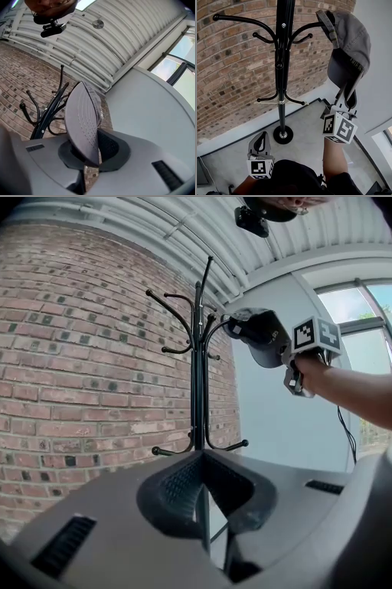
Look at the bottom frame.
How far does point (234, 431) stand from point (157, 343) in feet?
3.373

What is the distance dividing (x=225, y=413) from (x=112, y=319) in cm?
104.4

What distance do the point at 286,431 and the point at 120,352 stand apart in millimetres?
1395

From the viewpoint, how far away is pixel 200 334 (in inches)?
14.52

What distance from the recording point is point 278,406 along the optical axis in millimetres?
981

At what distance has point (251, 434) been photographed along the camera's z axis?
3.697ft

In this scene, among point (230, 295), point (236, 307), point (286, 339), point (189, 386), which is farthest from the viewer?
point (236, 307)

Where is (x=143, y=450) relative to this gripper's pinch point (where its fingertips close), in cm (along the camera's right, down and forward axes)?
(-25.5, 20.7, 36.9)

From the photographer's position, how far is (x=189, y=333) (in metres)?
0.366

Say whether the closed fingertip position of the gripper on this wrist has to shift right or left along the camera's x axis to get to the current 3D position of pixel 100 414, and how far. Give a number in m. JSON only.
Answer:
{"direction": "left", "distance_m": 0.389}

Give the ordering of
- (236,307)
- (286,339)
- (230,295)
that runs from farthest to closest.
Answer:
(236,307)
(230,295)
(286,339)

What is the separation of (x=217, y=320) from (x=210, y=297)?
0.388m

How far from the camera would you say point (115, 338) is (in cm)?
45.1

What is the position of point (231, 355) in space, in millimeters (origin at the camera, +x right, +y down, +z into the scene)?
(426, -449, 1322)

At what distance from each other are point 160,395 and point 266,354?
1.647 ft

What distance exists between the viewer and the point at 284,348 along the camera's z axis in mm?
259

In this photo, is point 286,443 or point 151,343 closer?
point 151,343

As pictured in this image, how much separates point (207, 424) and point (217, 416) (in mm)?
616

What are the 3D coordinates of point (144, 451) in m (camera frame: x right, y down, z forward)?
(-0.240, 0.269, 0.480)

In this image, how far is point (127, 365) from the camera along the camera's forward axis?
48.6cm

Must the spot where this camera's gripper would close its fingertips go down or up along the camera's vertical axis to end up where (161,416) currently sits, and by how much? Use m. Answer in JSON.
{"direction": "down", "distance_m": 0.065}

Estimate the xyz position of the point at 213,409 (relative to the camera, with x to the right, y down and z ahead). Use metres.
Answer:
(0.135, 0.124, 0.898)

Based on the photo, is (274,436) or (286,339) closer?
(286,339)

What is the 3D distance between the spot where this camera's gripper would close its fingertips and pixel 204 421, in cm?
23.4

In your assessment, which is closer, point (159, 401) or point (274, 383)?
point (159, 401)

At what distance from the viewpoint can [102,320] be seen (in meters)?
0.405

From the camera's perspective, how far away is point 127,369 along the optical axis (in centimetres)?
48.5
